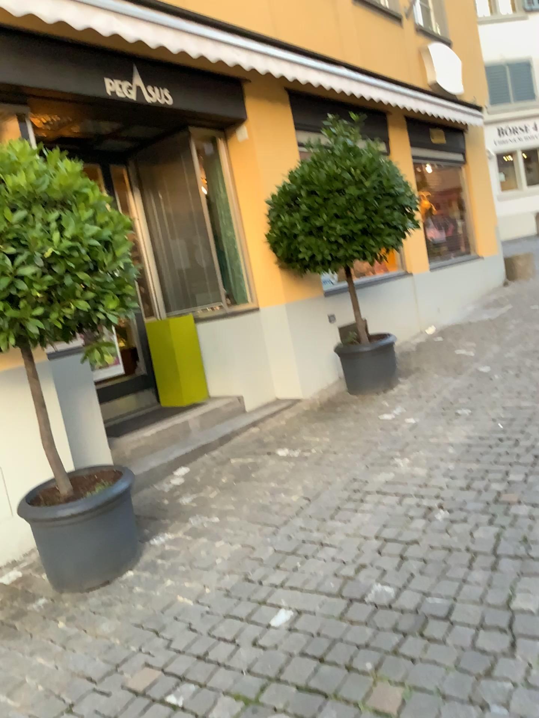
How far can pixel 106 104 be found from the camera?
13.8ft

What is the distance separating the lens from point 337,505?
3.21m

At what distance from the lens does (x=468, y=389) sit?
475cm

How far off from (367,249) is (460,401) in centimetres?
140

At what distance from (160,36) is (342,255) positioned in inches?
81.5

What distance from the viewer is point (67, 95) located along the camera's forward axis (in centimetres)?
391

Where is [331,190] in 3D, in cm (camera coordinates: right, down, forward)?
(51, -129, 482)

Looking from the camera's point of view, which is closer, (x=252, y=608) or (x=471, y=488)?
(x=252, y=608)

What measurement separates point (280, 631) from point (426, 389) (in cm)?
311

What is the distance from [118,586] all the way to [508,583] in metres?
1.74

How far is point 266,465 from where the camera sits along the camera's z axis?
4.01m

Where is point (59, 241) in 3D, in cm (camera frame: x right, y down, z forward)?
(-84, -44, 240)

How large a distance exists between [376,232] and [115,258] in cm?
265

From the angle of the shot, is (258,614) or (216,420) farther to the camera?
(216,420)

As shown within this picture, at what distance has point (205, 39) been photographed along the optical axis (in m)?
4.52

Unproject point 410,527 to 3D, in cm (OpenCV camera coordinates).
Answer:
(66, 82, 279)

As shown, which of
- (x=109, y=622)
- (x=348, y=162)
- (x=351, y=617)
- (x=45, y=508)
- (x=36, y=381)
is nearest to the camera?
(x=351, y=617)

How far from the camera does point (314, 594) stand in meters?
2.42

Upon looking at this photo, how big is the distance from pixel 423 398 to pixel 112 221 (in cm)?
300

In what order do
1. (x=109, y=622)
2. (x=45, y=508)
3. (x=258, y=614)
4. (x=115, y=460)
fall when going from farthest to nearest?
(x=115, y=460), (x=45, y=508), (x=109, y=622), (x=258, y=614)

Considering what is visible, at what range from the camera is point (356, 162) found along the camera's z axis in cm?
473

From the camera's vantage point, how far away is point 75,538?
2785mm

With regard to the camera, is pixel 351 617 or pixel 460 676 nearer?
pixel 460 676
